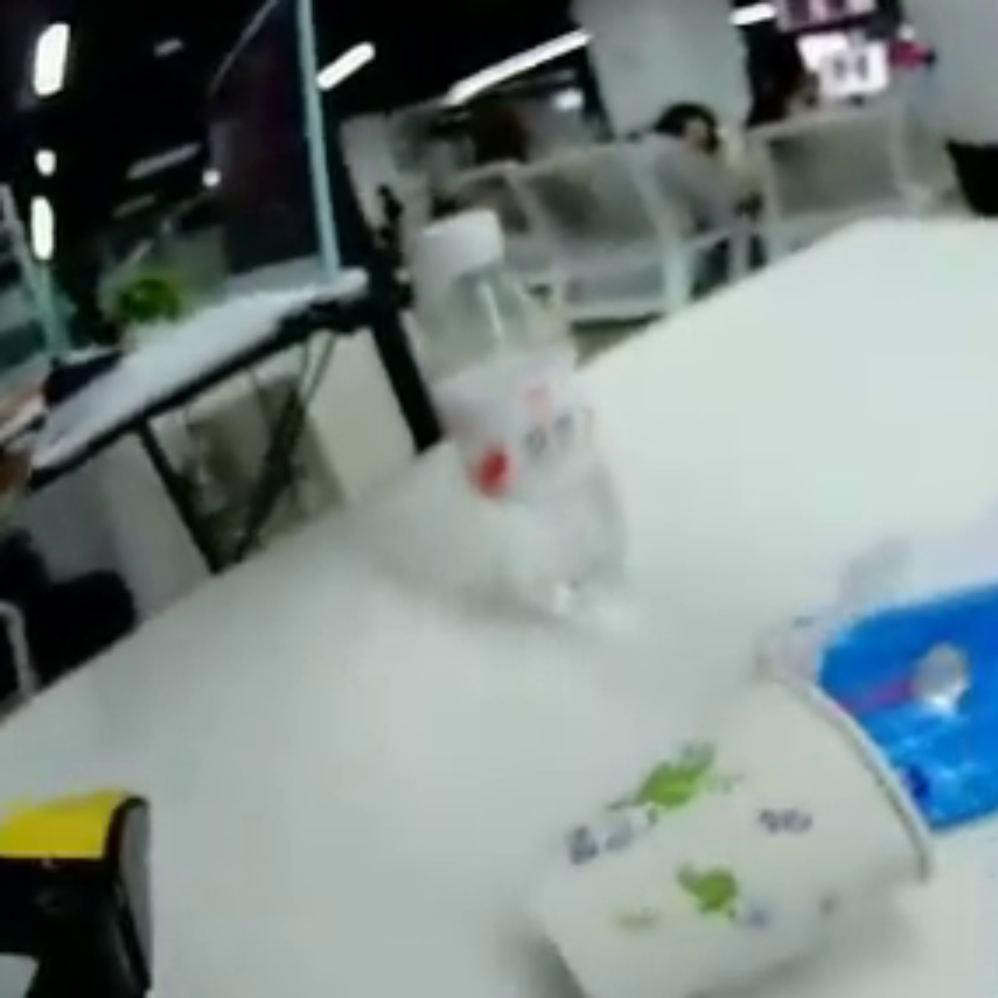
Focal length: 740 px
> Compared with panning right, does panning the camera left carry more or less chance of the monitor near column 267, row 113 blocking the middle of the view?
more
> Would swinging the camera right bring the monitor closer to the middle of the image?
no
> At a constant speed, which of the bottle near column 502, row 348 or the white paper cup would the camera reach sooner if heading straight for it?
the white paper cup
> Would lifting the white paper cup straight up in the picture leave it on the left side of the image?
no
> Viewing this photo upside down, on which side of the white paper cup does the bottle near column 502, row 348 appear: right or left?
right
> Would an on-camera flash light the monitor more strongly than the bottle near column 502, row 348?
no
